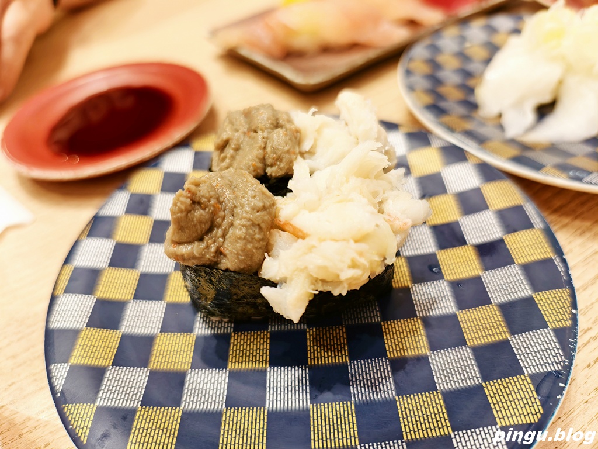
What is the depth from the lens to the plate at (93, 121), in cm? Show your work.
Opposite edges: (3, 155), (208, 87)
Actual size parallel to the image plane ≈ 10.8 cm
Apparent size = √((208 - 3)² + (155 - 87)²) = 216 px
Focal length ≈ 400 px
Distance from the camera = focal length · actual size / apparent size = 400 · 10.8 / 216 = 20.0 cm
